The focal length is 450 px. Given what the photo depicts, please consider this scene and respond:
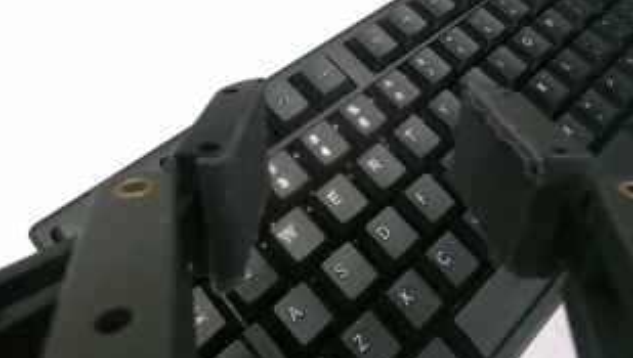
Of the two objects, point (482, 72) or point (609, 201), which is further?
point (482, 72)

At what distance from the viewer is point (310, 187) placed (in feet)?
0.493

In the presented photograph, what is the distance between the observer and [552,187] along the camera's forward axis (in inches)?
2.99

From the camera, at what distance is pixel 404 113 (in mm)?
166

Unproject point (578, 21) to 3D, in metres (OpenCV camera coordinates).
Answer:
(0.119, -0.072, 0.194)

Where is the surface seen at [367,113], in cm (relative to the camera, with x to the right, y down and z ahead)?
(1.9, -2.4, 16.1)

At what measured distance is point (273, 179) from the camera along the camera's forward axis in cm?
14.7

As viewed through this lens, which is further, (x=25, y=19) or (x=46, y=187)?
(x=25, y=19)

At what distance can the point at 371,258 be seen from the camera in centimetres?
14.2

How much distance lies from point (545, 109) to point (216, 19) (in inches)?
5.81

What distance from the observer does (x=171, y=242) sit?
0.221 ft

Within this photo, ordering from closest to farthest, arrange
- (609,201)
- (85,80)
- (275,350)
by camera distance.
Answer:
(609,201)
(275,350)
(85,80)

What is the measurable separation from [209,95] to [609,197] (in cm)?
14.9

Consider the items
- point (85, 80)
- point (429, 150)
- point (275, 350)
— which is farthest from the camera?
point (85, 80)

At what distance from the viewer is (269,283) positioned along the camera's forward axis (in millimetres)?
133

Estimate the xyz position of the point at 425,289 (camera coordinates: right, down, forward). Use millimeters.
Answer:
(34, 34, 138)

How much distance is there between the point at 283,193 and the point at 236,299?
36mm

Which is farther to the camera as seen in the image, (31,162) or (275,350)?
(31,162)

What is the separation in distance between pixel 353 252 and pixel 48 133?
12.2 cm

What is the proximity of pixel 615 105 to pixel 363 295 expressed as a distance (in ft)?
0.445

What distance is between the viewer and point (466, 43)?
0.180 m

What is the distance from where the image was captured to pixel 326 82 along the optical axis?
6.48 inches

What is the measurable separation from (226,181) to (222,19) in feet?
0.471
